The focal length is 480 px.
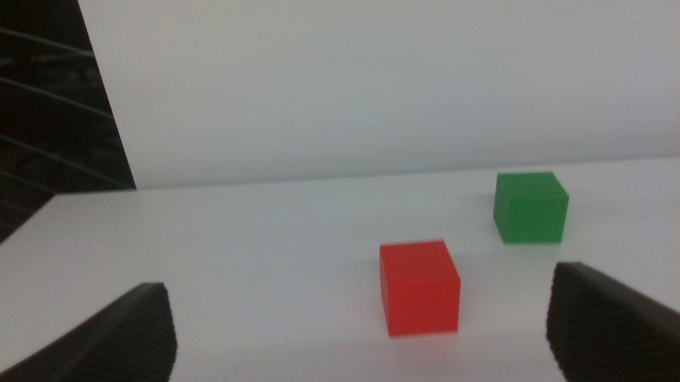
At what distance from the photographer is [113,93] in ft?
1.880

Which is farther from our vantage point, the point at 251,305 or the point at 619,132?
the point at 619,132

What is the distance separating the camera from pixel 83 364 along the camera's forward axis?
8.4 cm

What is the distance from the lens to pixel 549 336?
0.397ft

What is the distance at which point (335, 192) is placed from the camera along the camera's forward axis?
0.556 meters

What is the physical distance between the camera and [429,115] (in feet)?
1.986

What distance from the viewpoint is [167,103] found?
580mm

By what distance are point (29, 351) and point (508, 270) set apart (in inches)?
15.31

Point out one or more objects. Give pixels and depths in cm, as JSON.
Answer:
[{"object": "red cube", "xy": [419, 287], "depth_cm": 33.3}, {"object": "green cube", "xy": [530, 207], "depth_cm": 43.1}]

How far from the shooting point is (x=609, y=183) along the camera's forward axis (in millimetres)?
541

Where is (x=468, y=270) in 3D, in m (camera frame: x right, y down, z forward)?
(0.112, 0.069, 0.421)

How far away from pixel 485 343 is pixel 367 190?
0.249 meters

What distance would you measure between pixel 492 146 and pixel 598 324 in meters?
0.558

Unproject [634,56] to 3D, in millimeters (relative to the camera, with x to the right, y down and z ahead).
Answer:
(353, -161, 577)

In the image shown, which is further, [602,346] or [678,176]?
[678,176]

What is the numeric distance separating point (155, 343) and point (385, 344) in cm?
26.3

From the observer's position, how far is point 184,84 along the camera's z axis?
0.569m

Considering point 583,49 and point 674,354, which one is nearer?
point 674,354
